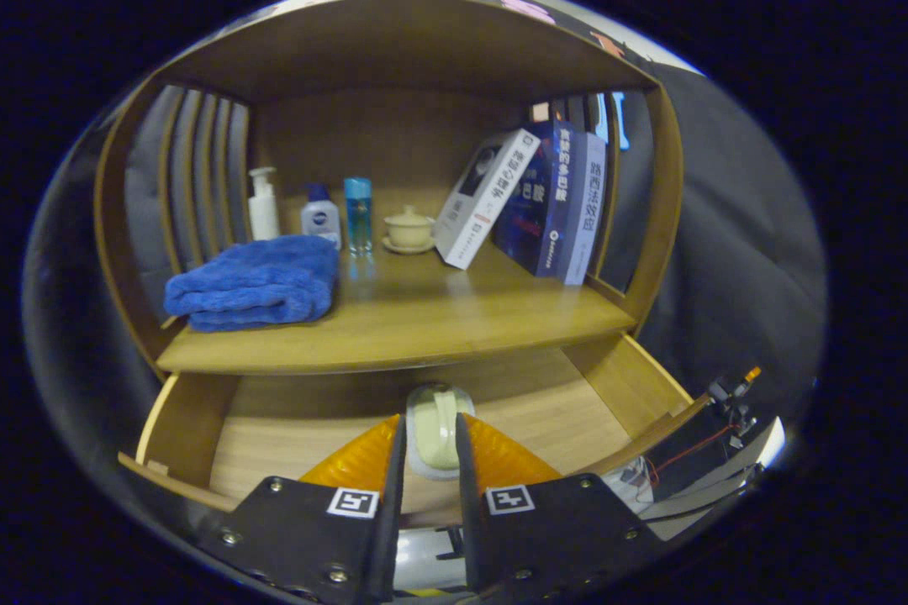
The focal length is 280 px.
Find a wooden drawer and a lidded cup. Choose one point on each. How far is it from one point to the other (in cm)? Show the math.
Wooden drawer: pixel (610, 374), depth: about 29.5 cm
Lidded cup: pixel (409, 228), depth: about 39.6 cm
Difference across the image: about 35.6 cm
Depth difference = 39.6 - 29.5 = 10.1 cm
Distance = sqrt(difference across the image^2 + depth difference^2) = sqrt(35.6^2 + 10.1^2) = 37.0 cm
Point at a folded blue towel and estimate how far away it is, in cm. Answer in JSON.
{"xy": [253, 281], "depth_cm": 21.7}
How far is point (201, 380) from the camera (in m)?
0.228
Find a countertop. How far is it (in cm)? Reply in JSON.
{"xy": [409, 323], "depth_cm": 26.1}
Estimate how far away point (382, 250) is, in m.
0.453
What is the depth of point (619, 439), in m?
0.248
